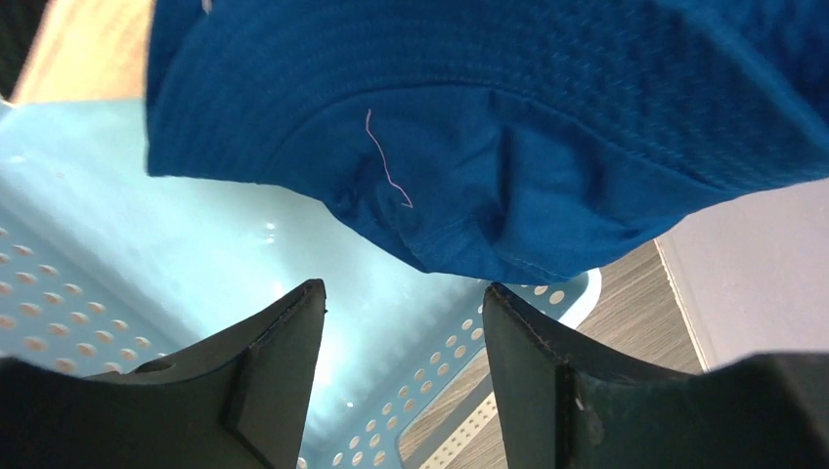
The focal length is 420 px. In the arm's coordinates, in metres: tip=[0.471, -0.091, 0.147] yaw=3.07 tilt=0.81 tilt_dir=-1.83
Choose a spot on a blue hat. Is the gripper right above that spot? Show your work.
Blue hat: at (507, 132)
Spot straight below the gripper: (367, 252)
Gap right in the image: about 0.042 m
Gap up in the image: about 0.057 m
Image right, in the arm's axes = (cos(yaw), sin(yaw)) = (cos(3.07), sin(3.07)) = (-0.997, 0.072)
Image up, in the arm's axes = (-sin(yaw), cos(yaw)) = (-0.072, -0.997)
Move = gap right * image right + gap up * image up = 0.042 * (-0.997, 0.072) + 0.057 * (-0.072, -0.997) = (-0.046, -0.054) m
Goal = tip + move = (0.471, -0.091) + (-0.046, -0.054) = (0.425, -0.145) m
Distance to move = sqrt((-0.046)^2 + (-0.054)^2) = 0.071 m
Lined up (within 0.02 m)? 0.071 >= 0.02, so no
